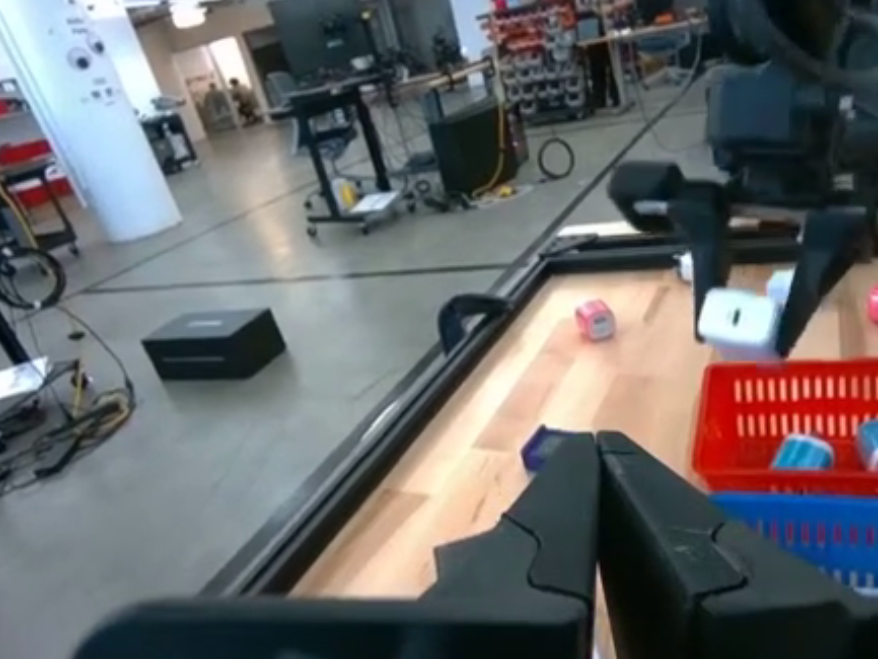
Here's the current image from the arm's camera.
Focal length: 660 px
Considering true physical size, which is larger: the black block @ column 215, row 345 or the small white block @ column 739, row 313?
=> black block
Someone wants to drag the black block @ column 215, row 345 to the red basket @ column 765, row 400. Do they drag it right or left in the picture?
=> right
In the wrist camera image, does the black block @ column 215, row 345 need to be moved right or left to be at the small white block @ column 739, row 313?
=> right
